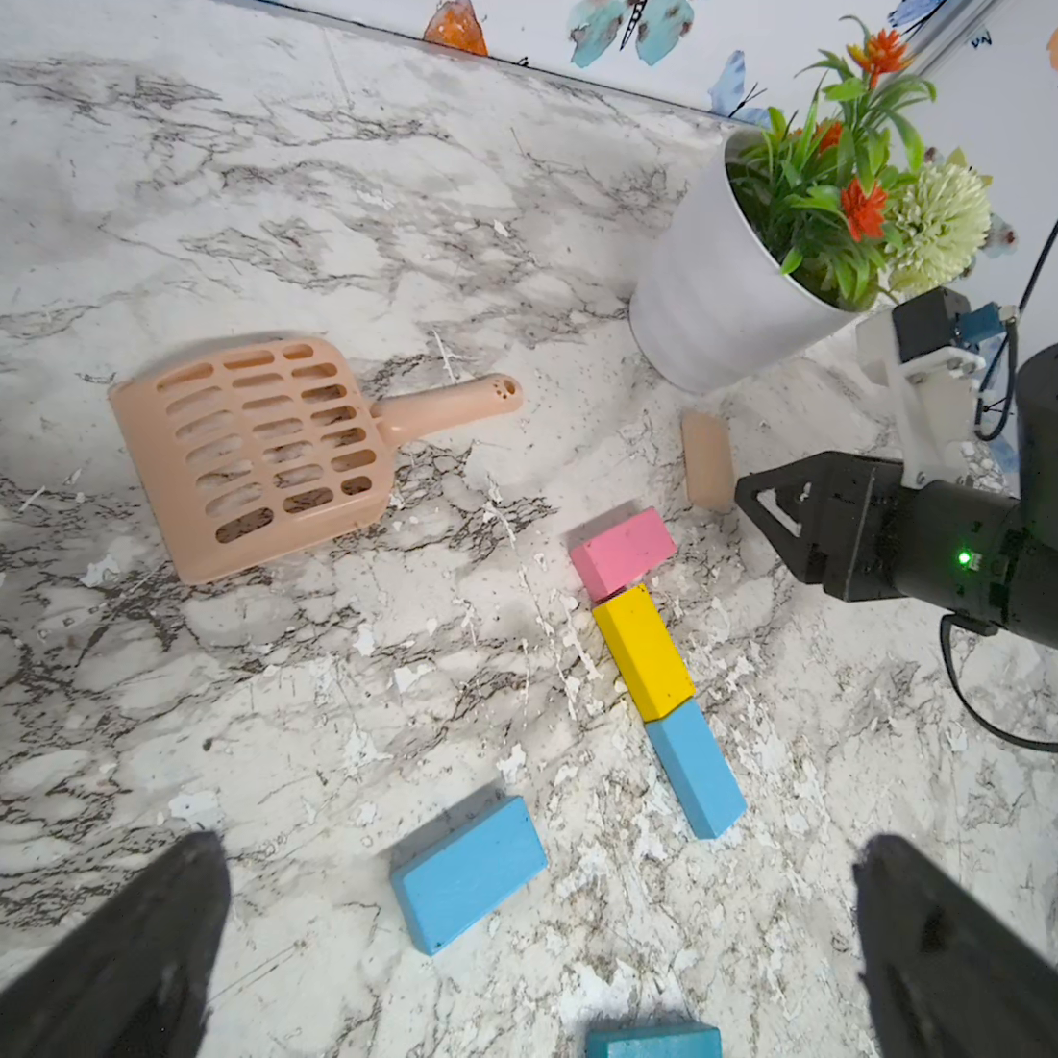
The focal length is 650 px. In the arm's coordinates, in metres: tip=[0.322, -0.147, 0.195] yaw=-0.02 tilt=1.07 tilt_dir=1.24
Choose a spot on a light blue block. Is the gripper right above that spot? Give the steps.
Light blue block: at (455, 883)
Going straight down, the gripper lands at: (294, 877)
Gap right in the picture ≈ 0.058 m
Gap up in the picture ≈ -0.002 m
Picture right, in the arm's axes = (cos(yaw), sin(yaw)) = (cos(-0.02), sin(-0.02)) = (1.000, -0.020)
Picture up, in the arm's axes = (-sin(yaw), cos(yaw)) = (0.020, 1.000)
Move = gap right * picture right + gap up * picture up = 0.058 * (1.000, -0.020) + (-0.002) * (0.020, 1.000) = (0.058, -0.003) m
Target = tip + move = (0.322, -0.147) + (0.058, -0.003) = (0.380, -0.150) m
Length of the move = sqrt(0.058^2 + (-0.003)^2) = 0.058 m
Lined up (within 0.02 m)? 0.058 >= 0.02, so no
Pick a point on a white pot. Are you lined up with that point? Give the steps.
White pot: at (724, 315)
Going straight down, the gripper lands at: (294, 877)
Gap right in the picture ≈ 0.186 m
Gap up in the picture ≈ 0.273 m
Picture right, in the arm's axes = (cos(yaw), sin(yaw)) = (cos(-0.02), sin(-0.02)) = (1.000, -0.020)
Picture up, in the arm's axes = (-sin(yaw), cos(yaw)) = (0.020, 1.000)
Move = gap right * picture right + gap up * picture up = 0.186 * (1.000, -0.020) + 0.273 * (0.020, 1.000) = (0.191, 0.269) m
Target = tip + move = (0.322, -0.147) + (0.191, 0.269) = (0.513, 0.122) m
Length of the move = sqrt(0.191^2 + 0.269^2) = 0.330 m
Lined up (within 0.02 m)? 0.330 >= 0.02, so no
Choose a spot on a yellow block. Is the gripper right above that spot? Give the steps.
Yellow block: at (653, 671)
Going straight down, the gripper lands at: (294, 877)
Gap right in the picture ≈ 0.160 m
Gap up in the picture ≈ 0.086 m
Picture right, in the arm's axes = (cos(yaw), sin(yaw)) = (cos(-0.02), sin(-0.02)) = (1.000, -0.020)
Picture up, in the arm's axes = (-sin(yaw), cos(yaw)) = (0.020, 1.000)
Move = gap right * picture right + gap up * picture up = 0.160 * (1.000, -0.020) + 0.086 * (0.020, 1.000) = (0.162, 0.083) m
Target = tip + move = (0.322, -0.147) + (0.162, 0.083) = (0.484, -0.064) m
Length of the move = sqrt(0.162^2 + 0.083^2) = 0.182 m
Lined up (within 0.02 m)? 0.182 >= 0.02, so no
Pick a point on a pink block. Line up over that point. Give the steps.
Pink block: at (634, 547)
Going straight down, the gripper lands at: (294, 877)
Gap right in the picture ≈ 0.153 m
Gap up in the picture ≈ 0.149 m
Picture right, in the arm's axes = (cos(yaw), sin(yaw)) = (cos(-0.02), sin(-0.02)) = (1.000, -0.020)
Picture up, in the arm's axes = (-sin(yaw), cos(yaw)) = (0.020, 1.000)
Move = gap right * picture right + gap up * picture up = 0.153 * (1.000, -0.020) + 0.149 * (0.020, 1.000) = (0.156, 0.146) m
Target = tip + move = (0.322, -0.147) + (0.156, 0.146) = (0.478, -0.001) m
Length of the move = sqrt(0.156^2 + 0.146^2) = 0.214 m
Lined up before the move (within 0.02 m)? 0.214 >= 0.02, so no
